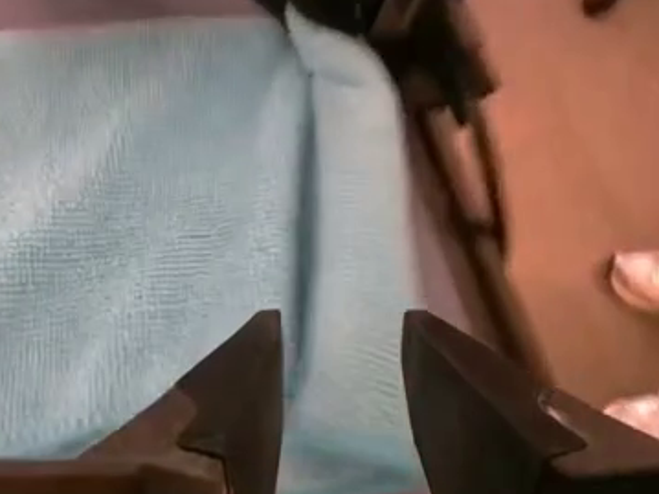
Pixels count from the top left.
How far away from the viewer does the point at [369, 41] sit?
19.9 centimeters
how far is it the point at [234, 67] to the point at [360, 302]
10.5 centimeters
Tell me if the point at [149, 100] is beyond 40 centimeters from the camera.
No
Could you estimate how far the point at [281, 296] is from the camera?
17.9 centimeters
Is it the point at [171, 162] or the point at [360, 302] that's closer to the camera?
The point at [360, 302]
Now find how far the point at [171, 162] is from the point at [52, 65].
6.0 centimeters
